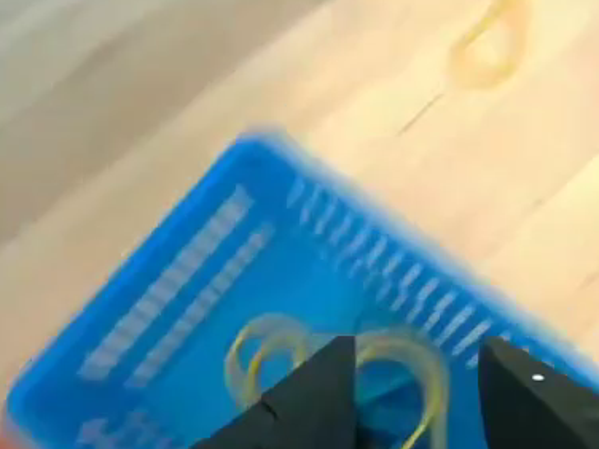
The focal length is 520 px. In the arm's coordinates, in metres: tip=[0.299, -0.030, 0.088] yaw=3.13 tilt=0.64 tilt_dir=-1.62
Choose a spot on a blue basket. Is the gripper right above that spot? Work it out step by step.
Blue basket: pixel (273, 242)
Spot straight below the gripper: (387, 389)
Error right in the picture ≈ -0.047 m
Error up in the picture ≈ 0.058 m
Picture right, in the arm's axes = (cos(yaw), sin(yaw)) = (cos(3.13), sin(3.13)) = (-1.000, 0.012)
Picture up, in the arm's axes = (-sin(yaw), cos(yaw)) = (-0.012, -1.000)
Move = error right × picture right + error up × picture up = -0.047 × (-1.000, 0.012) + 0.058 × (-0.012, -1.000) = (0.046, -0.059) m
Target = tip + move = (0.299, -0.030) + (0.046, -0.059) = (0.345, -0.089) m
Length of the move = √(0.046² + (-0.059)²) = 0.075 m
Lined up (within 0.02 m)? 0.075 ≥ 0.02, so no
